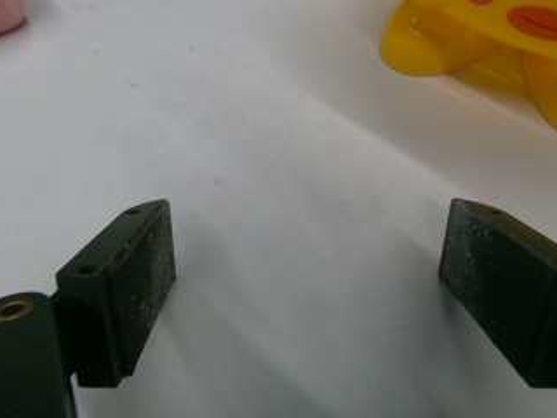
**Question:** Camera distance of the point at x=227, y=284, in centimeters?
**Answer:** Its depth is about 10.4 cm.

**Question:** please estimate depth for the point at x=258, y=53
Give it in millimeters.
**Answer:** About 145 mm from the camera.

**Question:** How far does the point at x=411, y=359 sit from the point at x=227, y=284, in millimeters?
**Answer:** Approximately 51 mm.

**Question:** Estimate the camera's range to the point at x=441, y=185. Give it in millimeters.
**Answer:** 118 mm from the camera.

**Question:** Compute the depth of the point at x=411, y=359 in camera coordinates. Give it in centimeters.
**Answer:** Roughly 9.5 cm.

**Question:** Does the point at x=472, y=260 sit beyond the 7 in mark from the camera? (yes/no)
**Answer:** no

